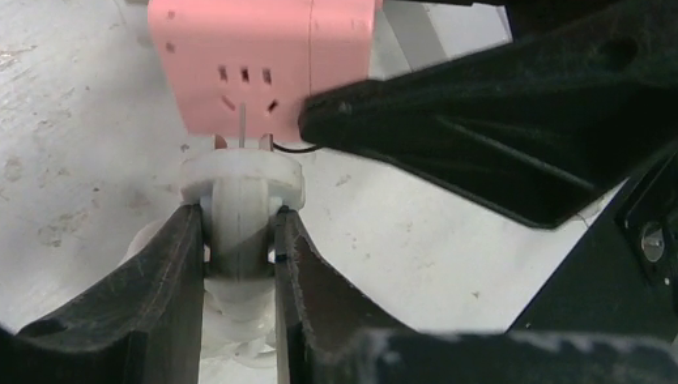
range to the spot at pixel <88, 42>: 232 millimetres
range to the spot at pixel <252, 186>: 133 millimetres
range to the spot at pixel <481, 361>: 35 millimetres
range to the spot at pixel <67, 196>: 230 millimetres
